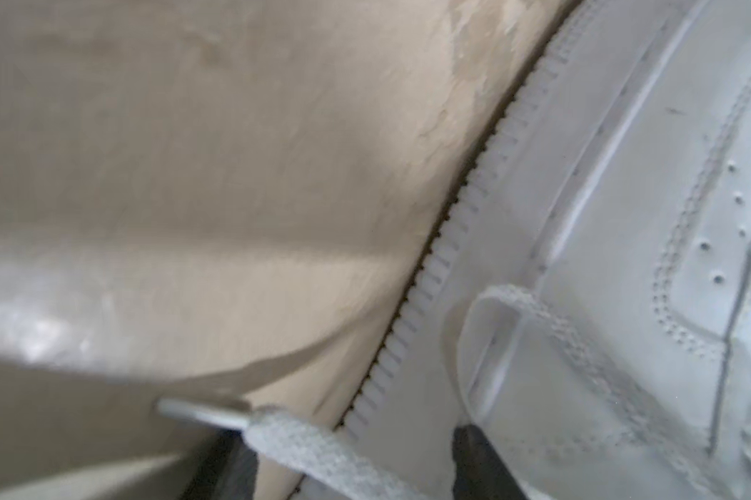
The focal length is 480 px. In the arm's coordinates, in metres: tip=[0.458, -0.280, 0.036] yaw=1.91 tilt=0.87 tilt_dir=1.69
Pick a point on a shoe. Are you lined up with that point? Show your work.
Shoe: at (591, 320)
Where the gripper would land if lowered straight down: (348, 456)
Gap right in the image ~ 0.053 m
Gap up in the image ~ 0.010 m
Image right, in the arm's axes = (cos(yaw), sin(yaw)) = (cos(1.91), sin(1.91)) = (-0.333, 0.943)
Image up, in the arm's axes = (-sin(yaw), cos(yaw)) = (-0.943, -0.333)
Move = gap right * image right + gap up * image up = 0.053 * (-0.333, 0.943) + 0.010 * (-0.943, -0.333) = (-0.027, 0.047) m
Target = tip + move = (0.458, -0.280) + (-0.027, 0.047) = (0.431, -0.233) m
Distance to move = sqrt((-0.027)**2 + 0.047**2) = 0.054 m
Lined up (within 0.02 m)? 0.054 >= 0.02, so no
